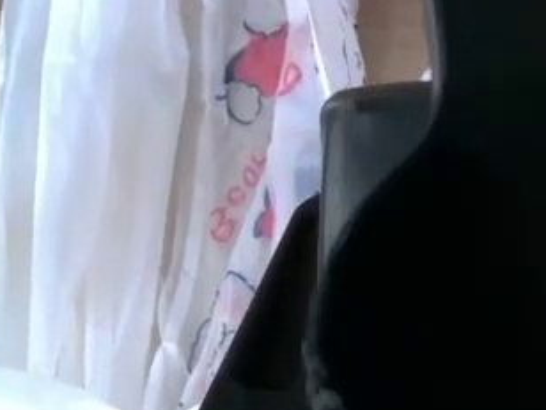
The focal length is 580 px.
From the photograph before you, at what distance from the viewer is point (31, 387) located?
0.731ft

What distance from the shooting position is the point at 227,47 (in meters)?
0.32

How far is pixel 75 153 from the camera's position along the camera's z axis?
0.30 m

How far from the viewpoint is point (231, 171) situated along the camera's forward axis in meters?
0.31

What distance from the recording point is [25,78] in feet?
0.97

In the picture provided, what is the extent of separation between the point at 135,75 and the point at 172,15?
0.121ft

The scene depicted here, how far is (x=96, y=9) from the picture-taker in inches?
11.57

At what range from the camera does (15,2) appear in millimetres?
289

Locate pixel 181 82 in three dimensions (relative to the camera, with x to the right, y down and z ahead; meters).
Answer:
(-0.045, -0.064, 0.321)

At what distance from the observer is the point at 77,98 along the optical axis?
300mm

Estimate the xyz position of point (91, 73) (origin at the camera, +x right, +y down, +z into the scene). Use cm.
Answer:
(-8.4, -6.3, 30.0)

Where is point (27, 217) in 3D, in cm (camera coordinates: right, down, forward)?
(-11.9, 0.7, 31.1)

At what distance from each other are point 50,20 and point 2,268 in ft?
0.41

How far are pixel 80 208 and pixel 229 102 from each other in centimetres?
9.2

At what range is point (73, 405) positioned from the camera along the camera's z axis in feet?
0.70
